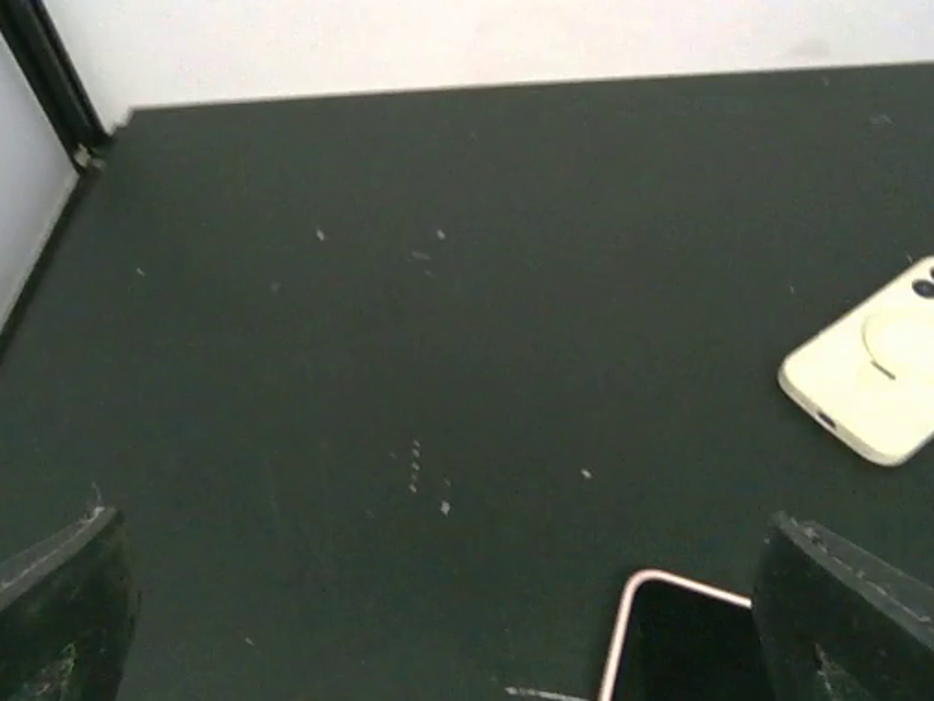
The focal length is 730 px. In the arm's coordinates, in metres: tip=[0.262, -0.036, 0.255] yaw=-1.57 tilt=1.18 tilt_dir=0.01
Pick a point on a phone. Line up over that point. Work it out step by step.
Phone: at (888, 376)
Where the gripper would land: below the picture
Gap right in the picture: about 0.234 m
Gap up in the picture: about 0.201 m
Picture right, in the arm's axes = (cos(yaw), sin(yaw)) = (cos(-1.57), sin(-1.57)) = (0.001, -1.000)
Picture up, in the arm's axes = (-sin(yaw), cos(yaw)) = (1.000, 0.001)
Move = gap right * picture right + gap up * picture up = 0.234 * (0.001, -1.000) + 0.201 * (1.000, 0.001) = (0.201, -0.234) m
New position = tip + move = (0.262, -0.036) + (0.201, -0.234) = (0.463, -0.270) m
Length of the move = sqrt(0.201^2 + (-0.234)^2) = 0.308 m
Lined up to begin with (within 0.02 m)? 0.308 >= 0.02, so no
